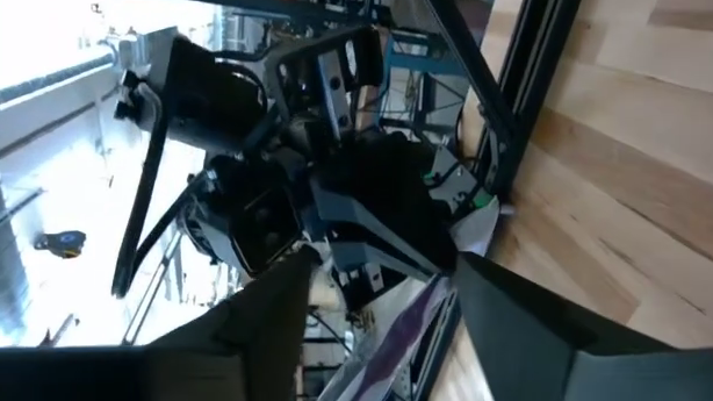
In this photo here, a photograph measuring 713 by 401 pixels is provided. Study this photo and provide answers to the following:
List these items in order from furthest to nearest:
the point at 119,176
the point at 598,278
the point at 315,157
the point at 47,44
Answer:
the point at 119,176
the point at 47,44
the point at 598,278
the point at 315,157

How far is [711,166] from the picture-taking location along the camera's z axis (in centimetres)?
24.2

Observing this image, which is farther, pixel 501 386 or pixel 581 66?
pixel 581 66

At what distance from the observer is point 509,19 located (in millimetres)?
478

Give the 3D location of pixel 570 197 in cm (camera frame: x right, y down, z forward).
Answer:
(20.9, -0.3, 36.5)

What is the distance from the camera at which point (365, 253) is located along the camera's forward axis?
0.702 ft

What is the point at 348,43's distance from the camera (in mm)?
192

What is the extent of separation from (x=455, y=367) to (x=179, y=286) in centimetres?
452.9

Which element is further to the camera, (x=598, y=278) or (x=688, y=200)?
(x=598, y=278)

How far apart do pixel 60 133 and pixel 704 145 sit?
14.990 feet

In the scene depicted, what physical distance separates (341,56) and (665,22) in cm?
26.0

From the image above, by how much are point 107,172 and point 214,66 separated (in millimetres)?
4792

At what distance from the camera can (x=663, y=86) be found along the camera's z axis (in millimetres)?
276

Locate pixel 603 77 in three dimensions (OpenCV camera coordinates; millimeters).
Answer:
(220, -110, 333)

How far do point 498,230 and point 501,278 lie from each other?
0.43 m

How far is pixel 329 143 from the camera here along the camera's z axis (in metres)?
0.21

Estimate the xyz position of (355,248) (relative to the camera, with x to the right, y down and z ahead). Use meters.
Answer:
(0.000, 0.027, 0.217)

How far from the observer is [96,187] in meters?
4.05

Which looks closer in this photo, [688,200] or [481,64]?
[688,200]

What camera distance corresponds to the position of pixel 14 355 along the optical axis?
0.04 metres

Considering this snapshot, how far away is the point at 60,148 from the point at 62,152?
47 millimetres

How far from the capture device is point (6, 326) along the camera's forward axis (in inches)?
115.86

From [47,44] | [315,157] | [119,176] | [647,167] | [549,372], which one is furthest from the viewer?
[119,176]
